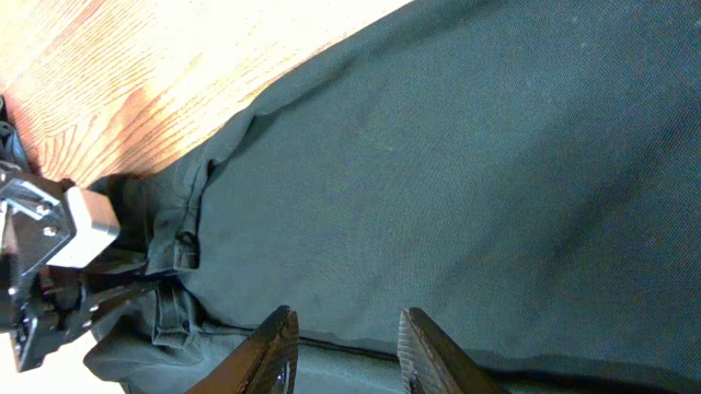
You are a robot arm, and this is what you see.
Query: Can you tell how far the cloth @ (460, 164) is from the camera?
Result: 18.8 centimetres
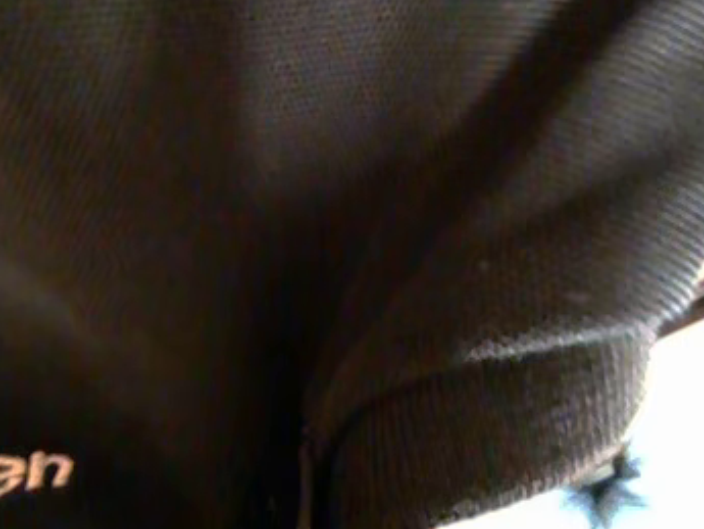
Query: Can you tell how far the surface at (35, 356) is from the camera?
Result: 15.3 centimetres
